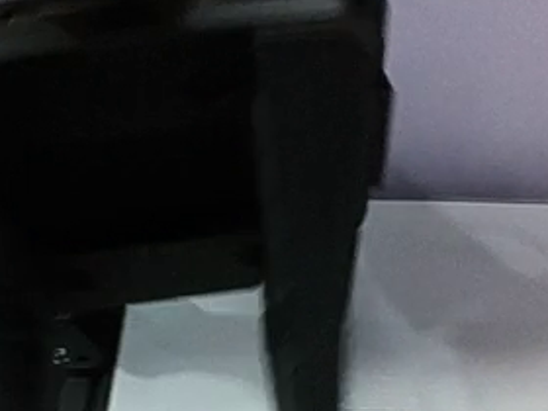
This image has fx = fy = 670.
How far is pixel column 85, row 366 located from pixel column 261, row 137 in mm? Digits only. 489
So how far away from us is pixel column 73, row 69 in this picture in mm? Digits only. 106
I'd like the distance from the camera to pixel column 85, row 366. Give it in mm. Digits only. 540
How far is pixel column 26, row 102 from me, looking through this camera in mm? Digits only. 107
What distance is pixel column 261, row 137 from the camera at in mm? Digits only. 101
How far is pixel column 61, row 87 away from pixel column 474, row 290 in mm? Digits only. 581
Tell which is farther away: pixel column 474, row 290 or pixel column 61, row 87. pixel column 474, row 290
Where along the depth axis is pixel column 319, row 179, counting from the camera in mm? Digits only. 98
